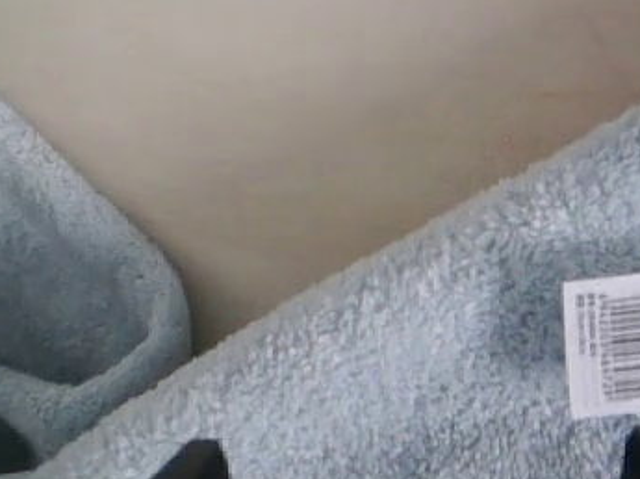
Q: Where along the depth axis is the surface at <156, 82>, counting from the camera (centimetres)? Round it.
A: Around 25 cm
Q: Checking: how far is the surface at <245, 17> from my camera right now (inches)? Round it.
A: Around 9 in
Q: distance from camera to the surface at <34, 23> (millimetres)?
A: Around 258 mm
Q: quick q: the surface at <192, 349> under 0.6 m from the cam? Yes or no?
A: Yes
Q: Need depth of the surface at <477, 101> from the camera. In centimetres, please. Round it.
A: Around 21 cm
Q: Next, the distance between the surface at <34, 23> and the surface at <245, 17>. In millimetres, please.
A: Around 64 mm
